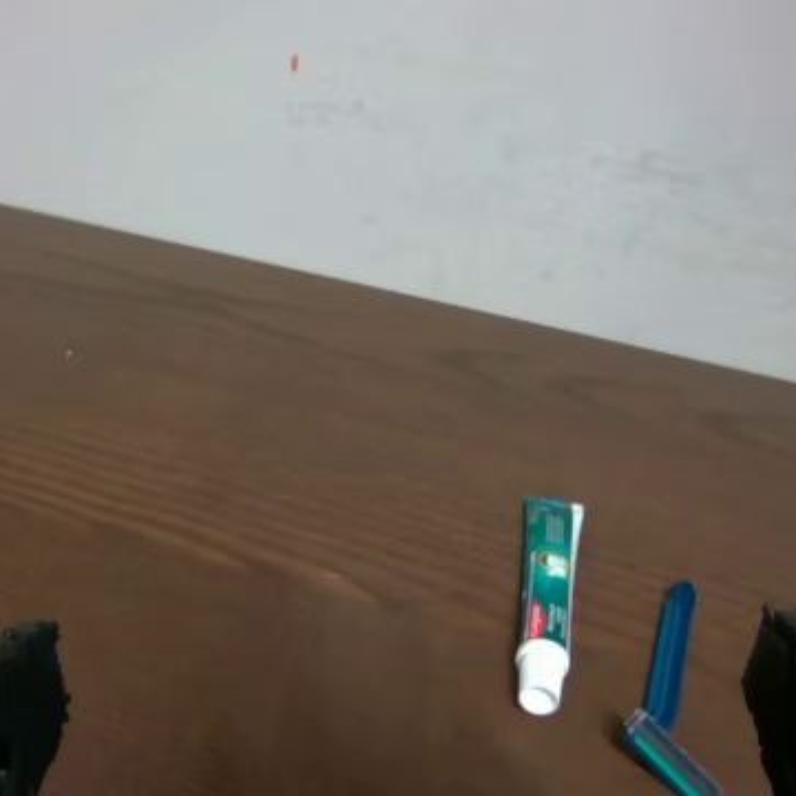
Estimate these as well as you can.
**How much lateral travel brings the tool tip in line with the toothpaste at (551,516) (centimetres)? Tell me briefly.**
It's 8.2 cm to the right.

**Still short of the toothpaste after the jaws advance 10 cm straight ahead?**
Yep

